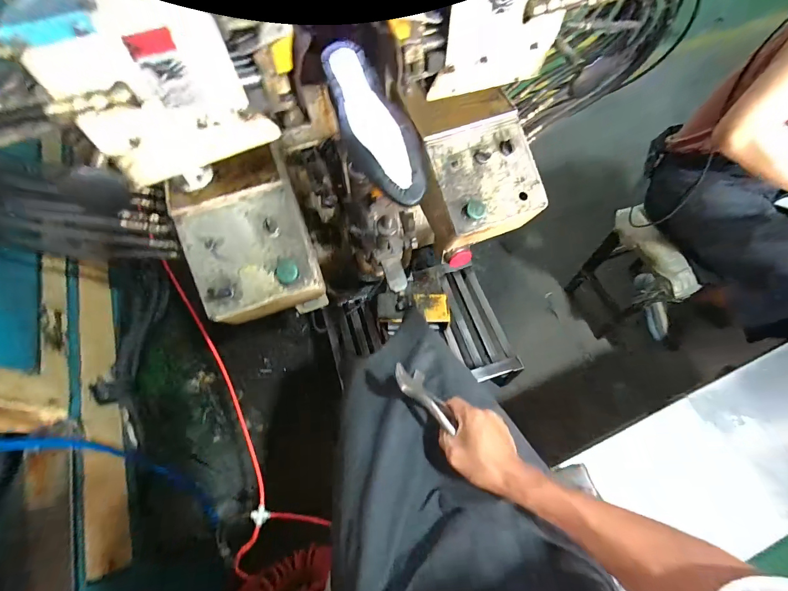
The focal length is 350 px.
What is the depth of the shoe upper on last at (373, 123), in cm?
49.5
